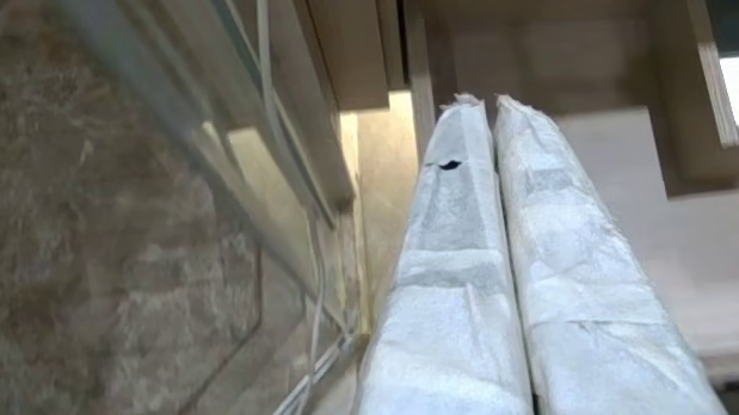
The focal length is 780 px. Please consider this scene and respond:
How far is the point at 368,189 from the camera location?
1.053m

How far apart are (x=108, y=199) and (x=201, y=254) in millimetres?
152

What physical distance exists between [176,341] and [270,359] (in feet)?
0.399

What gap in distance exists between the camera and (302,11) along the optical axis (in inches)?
24.34

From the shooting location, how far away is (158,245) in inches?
40.69

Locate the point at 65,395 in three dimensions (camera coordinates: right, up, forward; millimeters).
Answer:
(-372, -229, 979)

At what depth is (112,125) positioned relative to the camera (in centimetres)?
108.9

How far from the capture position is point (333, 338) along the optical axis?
966mm

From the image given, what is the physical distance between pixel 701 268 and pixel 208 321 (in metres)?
0.595

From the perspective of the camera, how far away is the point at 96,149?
1079 mm

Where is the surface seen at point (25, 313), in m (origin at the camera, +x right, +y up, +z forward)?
(-0.437, -0.133, 1.015)

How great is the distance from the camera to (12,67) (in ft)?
3.695

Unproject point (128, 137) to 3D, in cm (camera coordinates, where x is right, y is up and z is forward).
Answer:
(-33.3, 9.8, 108.2)

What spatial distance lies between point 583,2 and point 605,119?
123 mm

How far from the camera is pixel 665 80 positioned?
0.767 metres

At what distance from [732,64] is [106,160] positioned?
0.806m

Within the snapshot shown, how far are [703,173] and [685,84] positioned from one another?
93mm

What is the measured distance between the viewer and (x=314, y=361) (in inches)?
37.73
